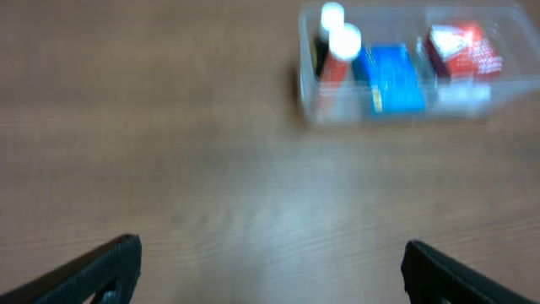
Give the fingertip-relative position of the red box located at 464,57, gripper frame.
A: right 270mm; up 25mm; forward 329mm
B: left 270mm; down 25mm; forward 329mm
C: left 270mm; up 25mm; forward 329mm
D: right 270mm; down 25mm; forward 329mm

A

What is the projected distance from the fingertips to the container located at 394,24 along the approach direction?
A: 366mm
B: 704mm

A

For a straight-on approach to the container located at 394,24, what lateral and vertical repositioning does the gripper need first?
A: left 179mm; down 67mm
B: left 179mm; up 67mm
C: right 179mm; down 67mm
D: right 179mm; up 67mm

D

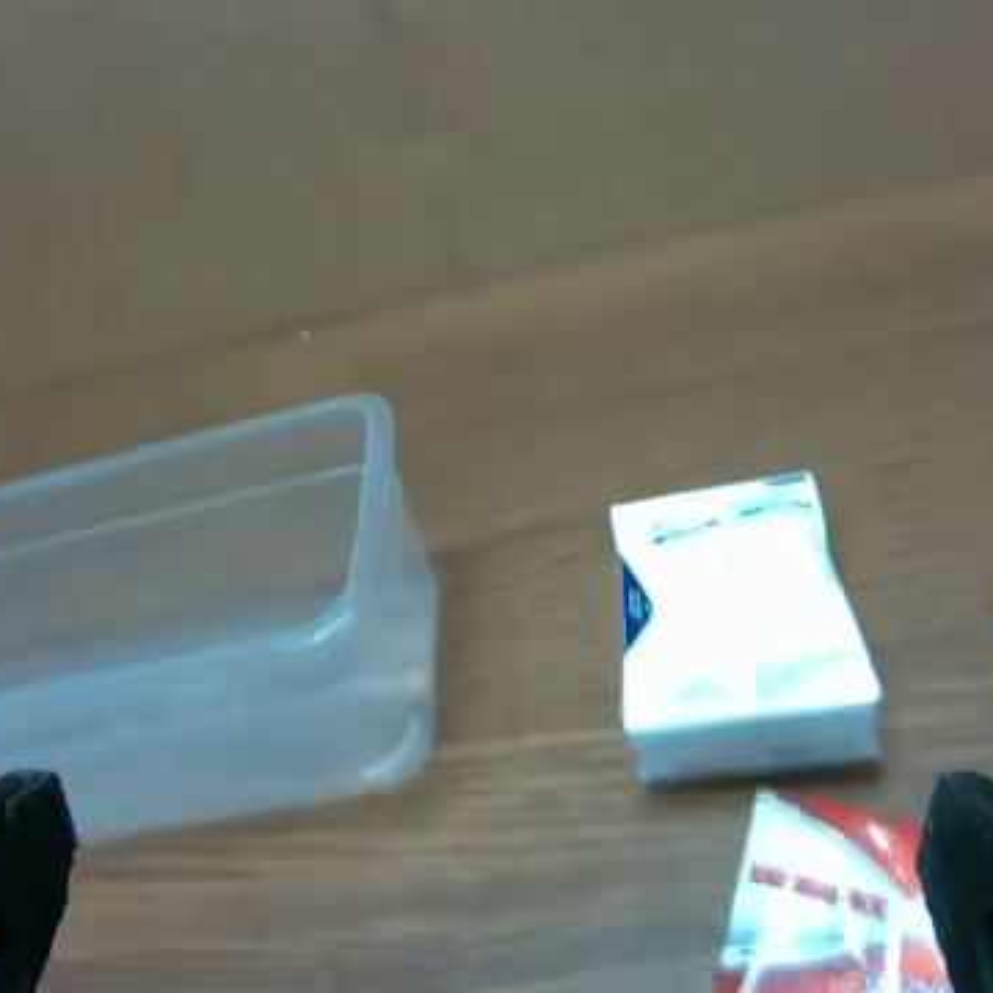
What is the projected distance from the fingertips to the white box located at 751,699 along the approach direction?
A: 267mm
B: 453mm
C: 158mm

C

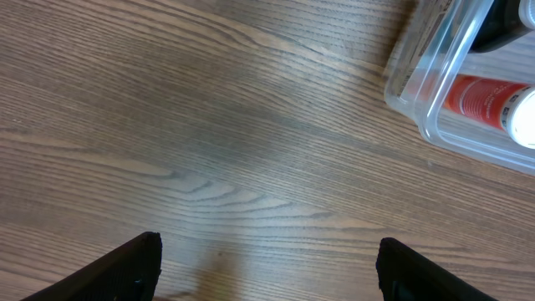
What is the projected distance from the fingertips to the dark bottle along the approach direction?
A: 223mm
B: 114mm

B

